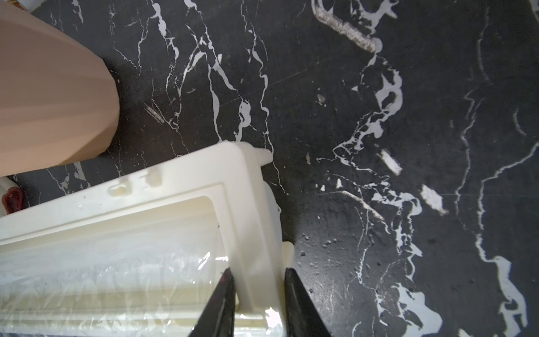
Before grasping the dispenser box @ 175,189, what lateral and vertical alignment move is needed?
=> 3.9 cm left, 4.3 cm up.
How much more must the gripper move forward for its fingers to be level with the dispenser box @ 175,189?
=> 1.0 cm.
